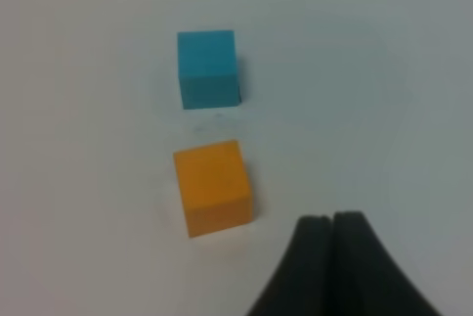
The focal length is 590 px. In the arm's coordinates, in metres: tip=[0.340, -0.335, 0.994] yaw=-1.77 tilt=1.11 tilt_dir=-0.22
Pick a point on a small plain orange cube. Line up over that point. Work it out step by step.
Small plain orange cube: pixel (217, 196)
Spot straight below the gripper: below the image
Error right in the image ~ -0.041 m
Error up in the image ~ 0.131 m
Image right, in the arm's axes = (cos(yaw), sin(yaw)) = (cos(-1.77), sin(-1.77)) = (-0.198, -0.980)
Image up, in the arm's axes = (-sin(yaw), cos(yaw)) = (0.980, -0.198)
Move = error right * image right + error up * image up = -0.041 * (-0.198, -0.980) + 0.131 * (0.980, -0.198) = (0.136, 0.014) m
New position = tip + move = (0.340, -0.335) + (0.136, 0.014) = (0.476, -0.321) m
Length of the move = sqrt(0.136**2 + 0.014**2) = 0.137 m
Lined up already (within 0.02 m)? 0.137 >= 0.02, so no
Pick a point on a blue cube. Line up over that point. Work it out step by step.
Blue cube: pixel (208, 64)
Spot straight below the gripper: below the image
Error right in the image ~ -0.055 m
Error up in the image ~ 0.233 m
Image right, in the arm's axes = (cos(yaw), sin(yaw)) = (cos(-1.77), sin(-1.77)) = (-0.198, -0.980)
Image up, in the arm's axes = (-sin(yaw), cos(yaw)) = (0.980, -0.198)
Move = error right * image right + error up * image up = -0.055 * (-0.198, -0.980) + 0.233 * (0.980, -0.198) = (0.239, 0.008) m
New position = tip + move = (0.340, -0.335) + (0.239, 0.008) = (0.579, -0.327) m
Length of the move = sqrt(0.239**2 + 0.008**2) = 0.239 m
Lined up already (within 0.02 m)? 0.239 >= 0.02, so no
